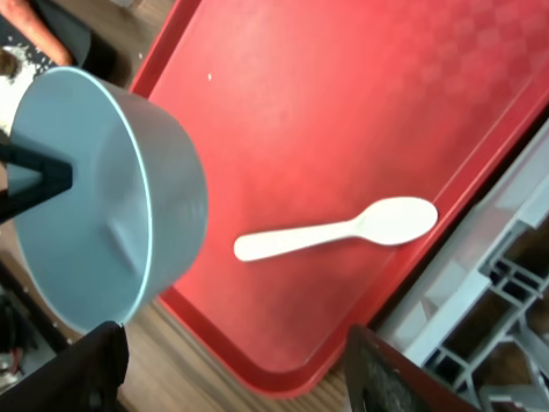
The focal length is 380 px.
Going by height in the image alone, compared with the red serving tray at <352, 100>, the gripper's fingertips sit lower.
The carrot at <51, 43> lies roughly 0.44 m from the fingertips.
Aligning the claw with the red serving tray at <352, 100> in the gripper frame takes 0.09 m right and 0.02 m up.
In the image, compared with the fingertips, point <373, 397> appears lower.
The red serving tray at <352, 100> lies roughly 0.25 m from the fingertips.
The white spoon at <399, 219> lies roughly 0.21 m from the fingertips.
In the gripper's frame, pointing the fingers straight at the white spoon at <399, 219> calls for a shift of 0.12 m right and 0.05 m down.
